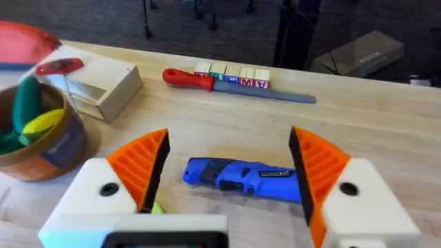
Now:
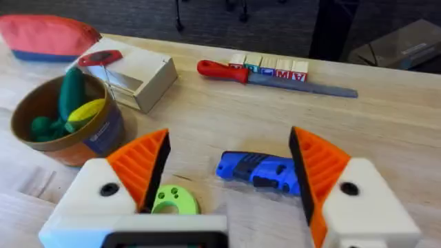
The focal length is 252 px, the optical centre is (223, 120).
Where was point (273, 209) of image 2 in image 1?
[238, 213]
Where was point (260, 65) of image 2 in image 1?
[225, 73]
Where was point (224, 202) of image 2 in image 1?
[192, 209]
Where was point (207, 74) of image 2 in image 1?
[173, 82]
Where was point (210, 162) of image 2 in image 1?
[176, 170]
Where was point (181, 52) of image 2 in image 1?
[146, 60]
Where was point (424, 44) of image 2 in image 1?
[377, 53]
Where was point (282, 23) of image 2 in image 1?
[249, 31]
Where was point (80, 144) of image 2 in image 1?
[37, 157]
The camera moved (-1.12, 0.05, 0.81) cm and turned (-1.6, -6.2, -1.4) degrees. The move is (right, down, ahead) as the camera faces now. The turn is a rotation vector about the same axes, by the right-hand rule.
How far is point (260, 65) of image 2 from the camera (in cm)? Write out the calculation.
Match in image 1: (225, 73)
Lens distortion: small
Without the rotation = (225, 73) rotated by (1.6, 6.2, 1.4) degrees = (254, 66)
Disparity in x = 254 - 260 = -6 px, too small to triangulate
Depth by eye ≈ 49.2 cm
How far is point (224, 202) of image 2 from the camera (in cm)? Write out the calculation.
Match in image 1: (192, 209)
Lens distortion: small
Without the rotation = (192, 209) rotated by (1.6, 6.2, 1.4) degrees = (218, 200)
Disparity in x = 218 - 224 = -6 px, too small to triangulate
Depth by eye ≈ 36.7 cm
